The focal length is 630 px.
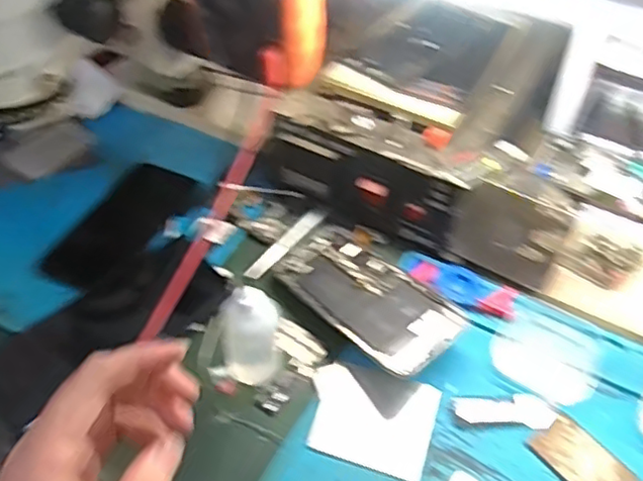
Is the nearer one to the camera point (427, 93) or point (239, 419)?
point (239, 419)

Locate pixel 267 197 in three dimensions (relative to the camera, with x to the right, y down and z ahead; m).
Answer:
(-0.047, -0.037, 0.548)

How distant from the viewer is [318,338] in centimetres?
45.9

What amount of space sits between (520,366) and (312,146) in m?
0.223

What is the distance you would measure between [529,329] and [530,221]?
7.9 cm

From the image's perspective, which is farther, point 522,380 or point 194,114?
point 194,114

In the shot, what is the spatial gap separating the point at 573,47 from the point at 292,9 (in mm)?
289

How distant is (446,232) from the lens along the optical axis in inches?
19.65

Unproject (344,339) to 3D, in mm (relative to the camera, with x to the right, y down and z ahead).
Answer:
(16, 70, 449)

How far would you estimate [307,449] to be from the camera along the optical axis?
1.294 feet

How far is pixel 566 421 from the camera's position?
413mm

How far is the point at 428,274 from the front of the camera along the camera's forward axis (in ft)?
1.599

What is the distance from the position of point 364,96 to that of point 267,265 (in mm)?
152

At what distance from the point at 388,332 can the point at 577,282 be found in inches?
6.54

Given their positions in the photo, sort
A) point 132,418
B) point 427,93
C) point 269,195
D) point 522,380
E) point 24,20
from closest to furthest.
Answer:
1. point 132,418
2. point 24,20
3. point 522,380
4. point 427,93
5. point 269,195

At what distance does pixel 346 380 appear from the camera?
0.440m

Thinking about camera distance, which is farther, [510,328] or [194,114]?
[194,114]

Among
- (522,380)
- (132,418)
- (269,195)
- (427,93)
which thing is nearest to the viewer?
(132,418)

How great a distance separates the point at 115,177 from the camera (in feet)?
1.857

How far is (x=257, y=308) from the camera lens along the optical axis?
15.64 inches

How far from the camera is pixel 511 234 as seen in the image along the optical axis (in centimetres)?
47.4

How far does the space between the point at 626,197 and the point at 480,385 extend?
9.80 inches

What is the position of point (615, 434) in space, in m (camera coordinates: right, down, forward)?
(0.188, 0.124, 0.406)
